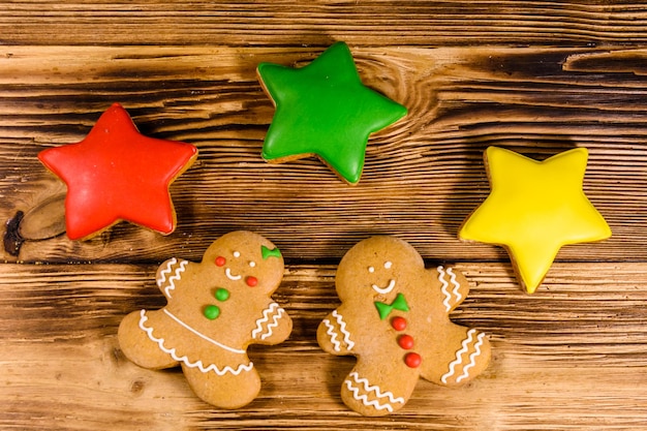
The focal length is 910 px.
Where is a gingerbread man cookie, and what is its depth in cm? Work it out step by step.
Location: (398, 326)
Edge pixels: (369, 239), (408, 398)
Span in pixels = sqrt((408 - 369)^2 + (398 - 239)^2) = 164 px
Real span: about 8.4 cm
Depth = focal length * real span / span in pixels = 910 * 8.4 / 164 = 46.6 cm
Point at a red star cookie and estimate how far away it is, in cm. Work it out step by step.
Location: (119, 176)
Edge pixels: (65, 182), (191, 163)
Span in pixels = sqrt((191 - 65)^2 + (182 - 163)^2) = 127 px
Real span: about 6.5 cm
Depth = focal length * real span / span in pixels = 910 * 6.5 / 127 = 46.6 cm
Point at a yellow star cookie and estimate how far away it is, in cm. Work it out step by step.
Location: (534, 210)
Edge pixels: (461, 239), (587, 157)
Span in pixels = sqrt((587 - 461)^2 + (239 - 157)^2) = 150 px
Real span: about 7.7 cm
Depth = focal length * real span / span in pixels = 910 * 7.7 / 150 = 46.7 cm
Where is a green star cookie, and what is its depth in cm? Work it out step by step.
Location: (325, 112)
Edge pixels: (260, 83), (377, 130)
Span in pixels = sqrt((377 - 260)^2 + (130 - 83)^2) = 126 px
Real span: about 6.5 cm
Depth = focal length * real span / span in pixels = 910 * 6.5 / 126 = 46.9 cm
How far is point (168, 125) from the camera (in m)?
0.494
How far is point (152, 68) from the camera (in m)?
0.494
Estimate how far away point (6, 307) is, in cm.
49.0
